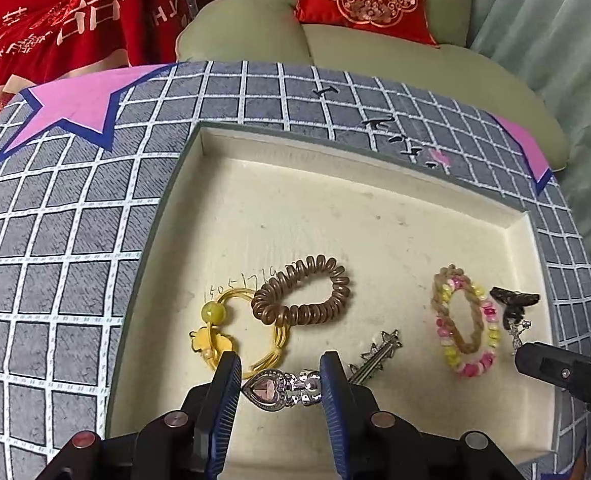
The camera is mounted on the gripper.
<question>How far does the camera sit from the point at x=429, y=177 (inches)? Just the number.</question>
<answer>8.8</answer>
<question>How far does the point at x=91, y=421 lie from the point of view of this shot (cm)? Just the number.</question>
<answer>12.6</answer>
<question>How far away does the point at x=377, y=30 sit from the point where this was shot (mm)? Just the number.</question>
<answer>684</answer>
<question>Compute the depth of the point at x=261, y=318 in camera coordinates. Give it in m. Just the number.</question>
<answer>0.158</answer>
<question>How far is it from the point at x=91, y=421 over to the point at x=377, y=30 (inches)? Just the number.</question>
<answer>36.7</answer>
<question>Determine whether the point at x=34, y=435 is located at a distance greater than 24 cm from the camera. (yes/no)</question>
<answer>No.</answer>
